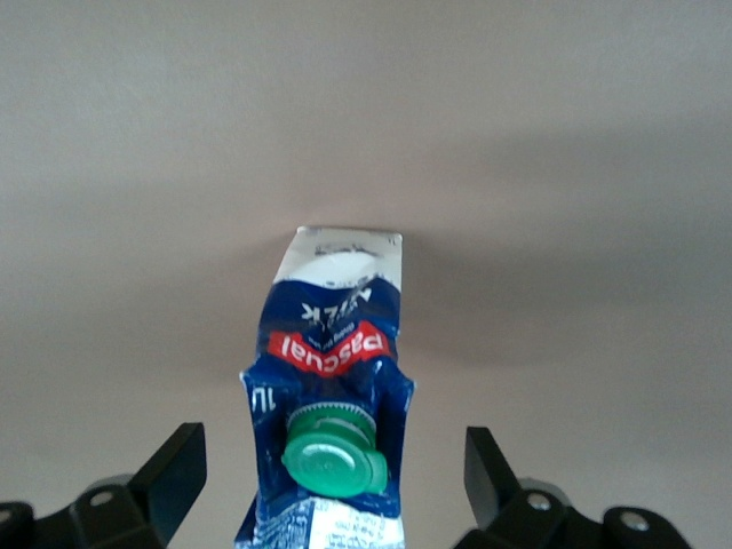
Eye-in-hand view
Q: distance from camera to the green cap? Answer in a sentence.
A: The camera is 13.5 centimeters from the green cap.
